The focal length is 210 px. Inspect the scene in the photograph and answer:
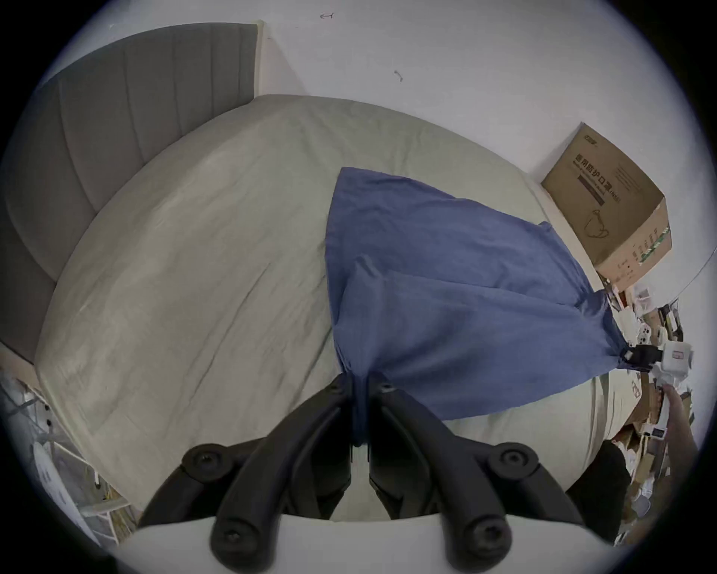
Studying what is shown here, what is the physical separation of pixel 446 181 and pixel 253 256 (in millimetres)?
394

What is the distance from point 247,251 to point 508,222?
0.462 m

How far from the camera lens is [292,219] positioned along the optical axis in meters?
0.245

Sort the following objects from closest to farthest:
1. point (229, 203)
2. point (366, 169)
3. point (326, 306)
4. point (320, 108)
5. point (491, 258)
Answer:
point (326, 306), point (229, 203), point (491, 258), point (366, 169), point (320, 108)

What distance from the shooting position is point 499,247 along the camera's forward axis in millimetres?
301

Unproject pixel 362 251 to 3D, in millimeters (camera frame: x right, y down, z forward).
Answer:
(4, -42, 243)

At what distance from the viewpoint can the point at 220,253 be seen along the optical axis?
0.664ft

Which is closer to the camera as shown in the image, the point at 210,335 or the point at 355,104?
the point at 210,335

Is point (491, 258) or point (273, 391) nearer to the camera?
point (273, 391)

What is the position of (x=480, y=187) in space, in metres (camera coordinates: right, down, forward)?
(0.295, -0.244, 0.424)

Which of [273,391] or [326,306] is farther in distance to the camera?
[326,306]

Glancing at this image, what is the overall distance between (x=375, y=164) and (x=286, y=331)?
336 mm

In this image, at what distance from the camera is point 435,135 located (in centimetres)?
58.2

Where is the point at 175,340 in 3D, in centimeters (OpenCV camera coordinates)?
(-17.4, 5.0, 14.8)

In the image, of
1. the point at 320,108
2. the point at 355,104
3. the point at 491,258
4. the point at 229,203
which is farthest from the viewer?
the point at 355,104

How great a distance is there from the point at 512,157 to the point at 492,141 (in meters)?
0.154

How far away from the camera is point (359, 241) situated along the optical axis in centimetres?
25.0

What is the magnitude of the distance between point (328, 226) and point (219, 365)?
0.191 meters

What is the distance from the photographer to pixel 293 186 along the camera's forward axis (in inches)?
10.92

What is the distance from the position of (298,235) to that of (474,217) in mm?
297

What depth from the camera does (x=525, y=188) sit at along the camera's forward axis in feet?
1.915

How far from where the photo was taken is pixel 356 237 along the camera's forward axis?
25.1 cm

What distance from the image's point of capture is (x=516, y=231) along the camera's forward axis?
344 millimetres
